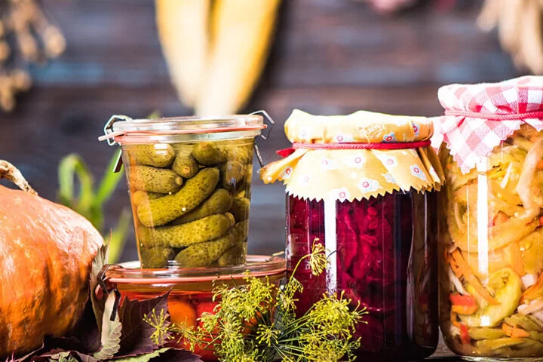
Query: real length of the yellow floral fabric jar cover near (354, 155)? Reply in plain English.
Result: around 116 mm
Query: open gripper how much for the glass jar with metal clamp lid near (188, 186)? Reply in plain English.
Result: I'd put it at 98 mm.
